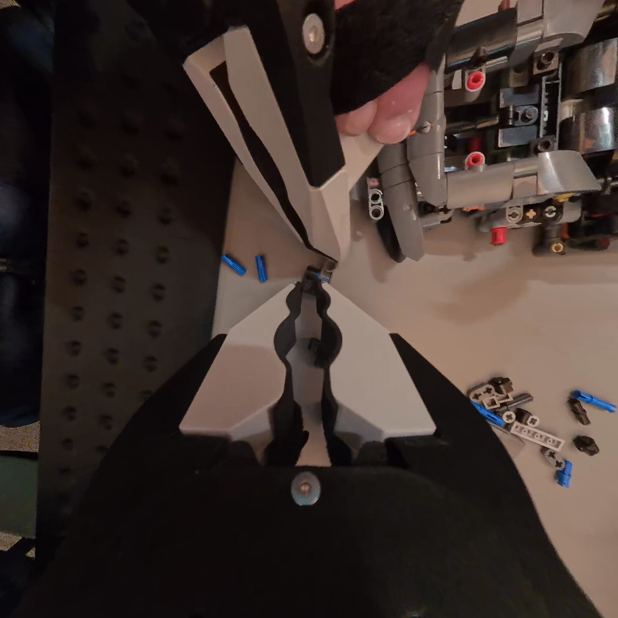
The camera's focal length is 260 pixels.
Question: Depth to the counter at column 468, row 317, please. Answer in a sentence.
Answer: Relative to the camera, the counter at column 468, row 317 sits at a depth of 159 mm.

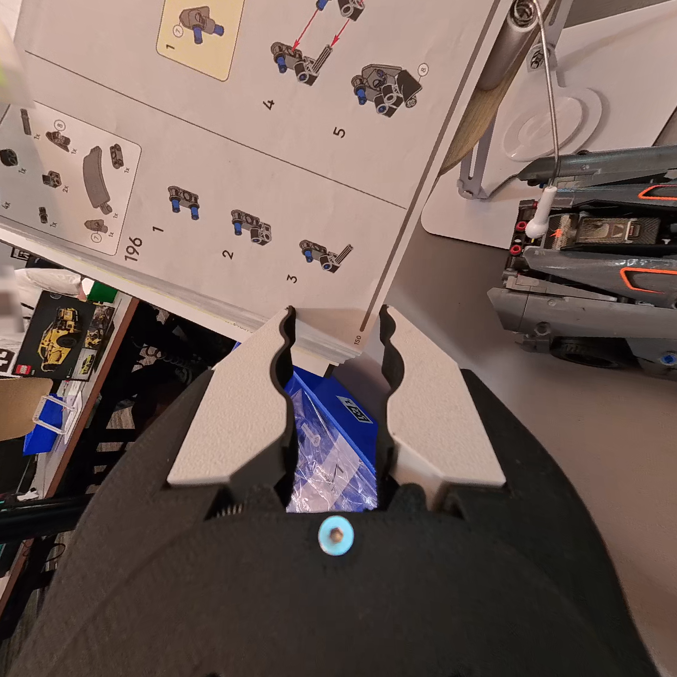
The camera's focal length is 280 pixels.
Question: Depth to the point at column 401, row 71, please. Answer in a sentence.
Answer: Relative to the camera, the point at column 401, row 71 sits at a depth of 123 mm.

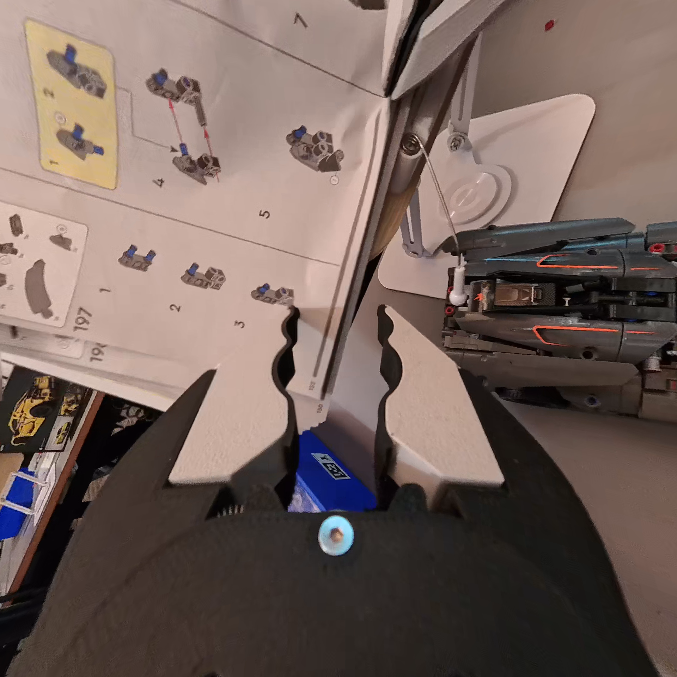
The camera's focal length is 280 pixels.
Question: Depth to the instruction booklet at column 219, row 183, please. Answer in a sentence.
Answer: Relative to the camera, the instruction booklet at column 219, row 183 sits at a depth of 145 mm.

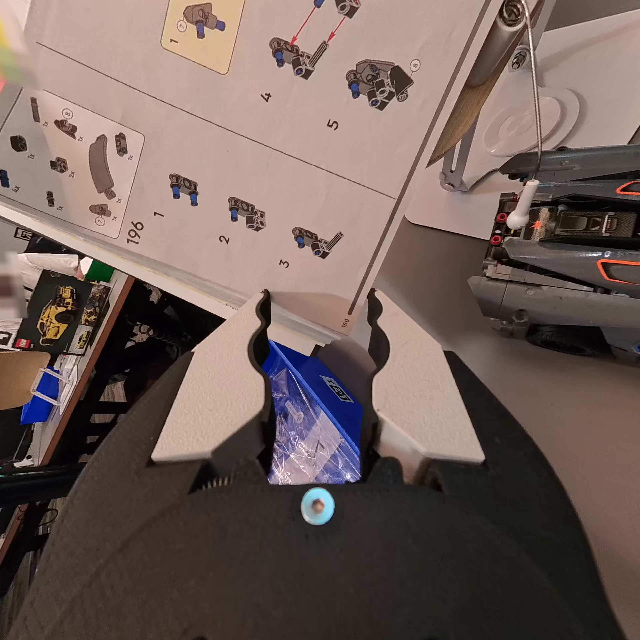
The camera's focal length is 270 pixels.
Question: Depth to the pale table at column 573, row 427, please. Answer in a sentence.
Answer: Relative to the camera, the pale table at column 573, row 427 sits at a depth of 196 mm.

